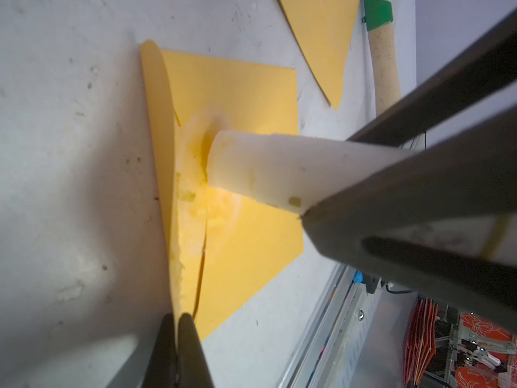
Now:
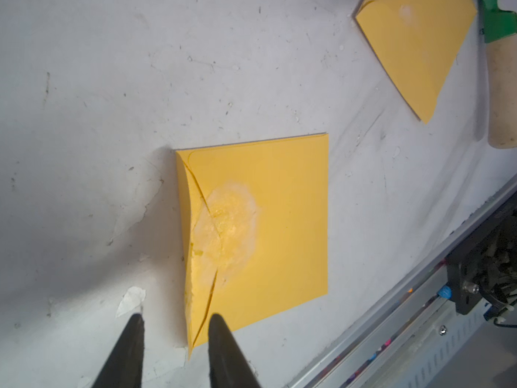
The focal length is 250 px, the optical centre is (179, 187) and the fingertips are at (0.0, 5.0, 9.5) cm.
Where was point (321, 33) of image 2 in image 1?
out of view
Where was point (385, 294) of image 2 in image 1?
[321, 295]
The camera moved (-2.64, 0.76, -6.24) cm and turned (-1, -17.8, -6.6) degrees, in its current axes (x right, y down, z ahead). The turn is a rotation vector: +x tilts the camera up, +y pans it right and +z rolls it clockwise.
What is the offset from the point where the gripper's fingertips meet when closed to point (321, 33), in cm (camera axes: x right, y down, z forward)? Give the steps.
Same point in image 1: out of view, so can't triangulate
Estimated depth: about 15.7 cm
Right of the camera: about 8.9 cm
Down from the camera: about -9.0 cm
From the fingertips = (right, down, depth) - fingertips = (8.9, -9.0, 15.7) - (0.0, 5.0, 9.5) = (8.9, -14.0, 6.2) cm
Would the fingertips close on that exact spot? no
